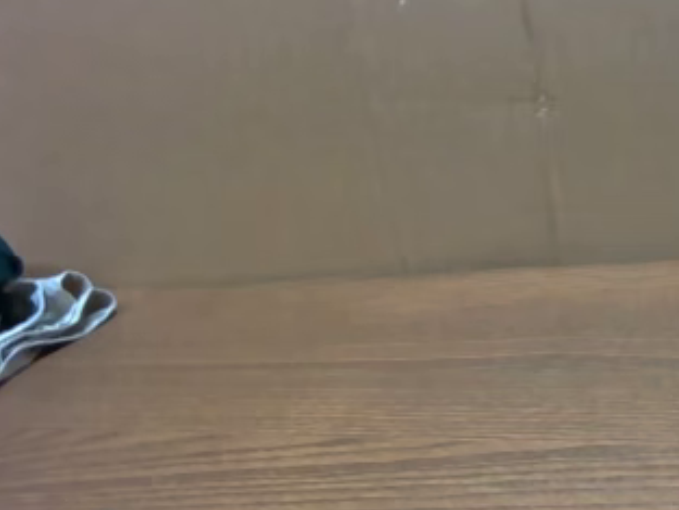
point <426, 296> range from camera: 0.625 m
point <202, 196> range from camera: 0.745 m
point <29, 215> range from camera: 0.841 m
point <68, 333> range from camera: 0.711 m
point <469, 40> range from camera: 0.585 m
